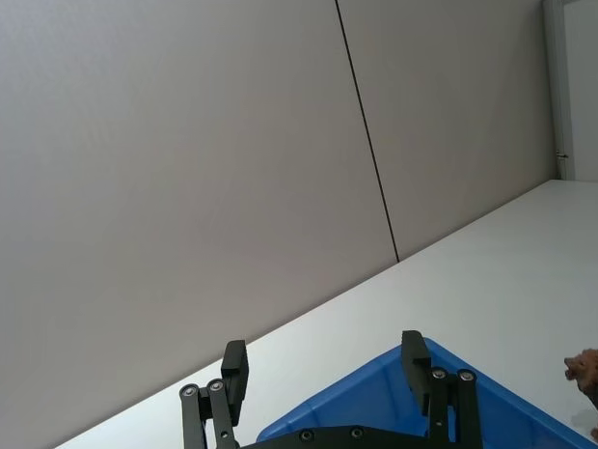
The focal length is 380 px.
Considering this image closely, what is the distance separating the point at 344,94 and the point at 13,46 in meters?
0.401

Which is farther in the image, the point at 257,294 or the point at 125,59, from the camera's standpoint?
the point at 257,294

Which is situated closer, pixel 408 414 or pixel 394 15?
pixel 408 414

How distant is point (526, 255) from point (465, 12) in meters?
0.413

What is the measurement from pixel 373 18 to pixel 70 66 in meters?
0.413

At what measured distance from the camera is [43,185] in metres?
0.419

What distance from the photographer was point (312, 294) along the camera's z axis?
1.944 feet

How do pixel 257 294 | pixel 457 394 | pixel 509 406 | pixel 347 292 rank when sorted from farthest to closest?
1. pixel 347 292
2. pixel 257 294
3. pixel 509 406
4. pixel 457 394

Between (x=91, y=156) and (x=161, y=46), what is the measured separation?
15.4 cm

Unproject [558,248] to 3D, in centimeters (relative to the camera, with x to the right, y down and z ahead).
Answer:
(38.2, 3.6, 55.0)

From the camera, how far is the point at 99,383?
0.472 m

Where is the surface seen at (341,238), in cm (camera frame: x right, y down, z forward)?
(6.8, 2.3, 60.1)

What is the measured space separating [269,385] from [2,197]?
359 millimetres

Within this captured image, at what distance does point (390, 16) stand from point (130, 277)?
526 millimetres

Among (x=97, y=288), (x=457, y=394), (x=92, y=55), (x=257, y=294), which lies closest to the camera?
(x=457, y=394)

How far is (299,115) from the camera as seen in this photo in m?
0.537

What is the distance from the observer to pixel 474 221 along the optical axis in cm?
70.9

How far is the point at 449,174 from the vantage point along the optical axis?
67.5cm

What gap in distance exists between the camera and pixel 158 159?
1.533 feet

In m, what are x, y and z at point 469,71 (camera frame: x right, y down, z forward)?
(0.297, -0.266, 0.653)

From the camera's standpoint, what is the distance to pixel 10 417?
17.10 inches

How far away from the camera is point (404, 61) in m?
0.594
